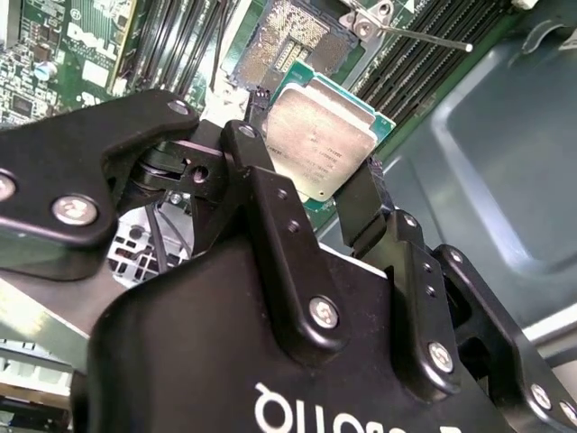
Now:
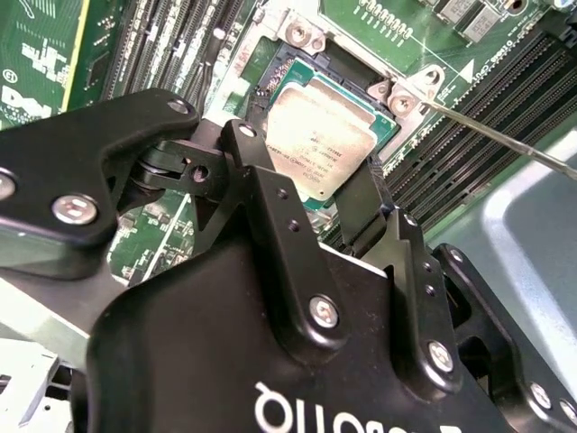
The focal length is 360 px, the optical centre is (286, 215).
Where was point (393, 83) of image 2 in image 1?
[357, 13]
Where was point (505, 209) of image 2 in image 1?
[446, 115]
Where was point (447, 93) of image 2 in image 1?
[397, 22]
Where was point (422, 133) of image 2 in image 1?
[381, 55]
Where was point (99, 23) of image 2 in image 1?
out of view
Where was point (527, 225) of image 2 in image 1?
[460, 122]
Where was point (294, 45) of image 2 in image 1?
out of view
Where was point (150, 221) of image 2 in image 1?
hidden
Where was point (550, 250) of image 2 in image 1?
[472, 134]
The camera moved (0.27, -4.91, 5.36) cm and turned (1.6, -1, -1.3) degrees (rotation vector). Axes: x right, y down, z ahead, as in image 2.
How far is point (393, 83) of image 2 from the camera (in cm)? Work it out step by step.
Match in image 1: (357, 13)
Lens distortion: small
Without the rotation = (357, 13) rotated by (-1.6, 1, 1.3) degrees = (367, 27)
Shift in y = 27 - 83 = -56 px
Pixels from centre = 27 - 215 = -188 px
Depth = (focal length · move down - pixels from centre · move ahead) / shift = (360 · (-4.91) - (-188) · 5.36) / (-56) = (-1767.6 - (-1007.68)) / (-56) = -759.92 / (-56) = 13.6 cm
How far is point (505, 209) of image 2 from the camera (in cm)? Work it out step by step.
Match in image 1: (446, 115)
Lens distortion: small
Without the rotation = (446, 115) rotated by (-1.6, 1, 1.3) degrees = (455, 129)
Shift in y = 129 - 209 = -80 px
Pixels from centre = 129 - 215 = -86 px
Depth = (focal length · move down - pixels from centre · move ahead) / shift = (360 · (-4.91) - (-86) · 5.36) / (-80) = (-1767.6 - (-460.96)) / (-80) = -1306.64 / (-80) = 16.3 cm
